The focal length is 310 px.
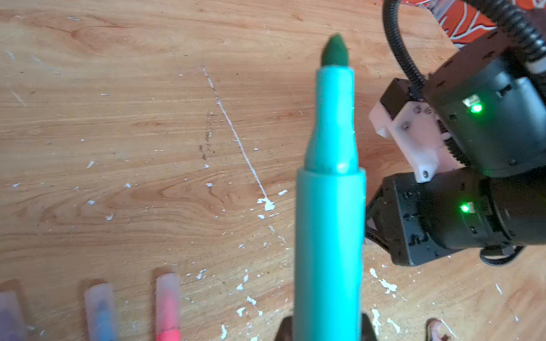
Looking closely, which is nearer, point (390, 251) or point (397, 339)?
point (390, 251)

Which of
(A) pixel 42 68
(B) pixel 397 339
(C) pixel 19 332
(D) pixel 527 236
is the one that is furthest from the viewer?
(A) pixel 42 68

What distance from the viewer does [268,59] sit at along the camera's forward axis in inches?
16.11

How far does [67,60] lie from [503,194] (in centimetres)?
37.7

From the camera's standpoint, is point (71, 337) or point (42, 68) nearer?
point (71, 337)

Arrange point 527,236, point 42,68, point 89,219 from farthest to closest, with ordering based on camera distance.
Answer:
point 42,68 > point 89,219 > point 527,236

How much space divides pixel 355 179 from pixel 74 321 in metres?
0.234

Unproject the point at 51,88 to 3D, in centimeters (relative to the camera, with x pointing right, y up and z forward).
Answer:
(-18.9, 6.8, 30.0)

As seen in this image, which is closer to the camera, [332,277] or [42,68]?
[332,277]

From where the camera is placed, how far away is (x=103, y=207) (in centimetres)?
26.6

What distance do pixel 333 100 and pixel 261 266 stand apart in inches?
9.23

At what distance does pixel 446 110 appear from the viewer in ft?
0.492

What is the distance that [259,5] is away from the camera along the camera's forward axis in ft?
1.502

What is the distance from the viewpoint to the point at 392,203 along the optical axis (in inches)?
8.77

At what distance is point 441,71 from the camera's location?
0.168m

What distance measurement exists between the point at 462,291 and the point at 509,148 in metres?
0.251

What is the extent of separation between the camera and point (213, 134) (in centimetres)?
32.8

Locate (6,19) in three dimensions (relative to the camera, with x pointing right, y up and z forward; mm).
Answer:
(-240, 131, 320)

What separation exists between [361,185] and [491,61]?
0.116m

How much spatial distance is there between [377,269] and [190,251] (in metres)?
0.181

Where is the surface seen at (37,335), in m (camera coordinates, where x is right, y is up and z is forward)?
(-0.141, -0.094, 0.219)

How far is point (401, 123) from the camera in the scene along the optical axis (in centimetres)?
25.2

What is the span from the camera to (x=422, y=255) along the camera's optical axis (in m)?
0.218
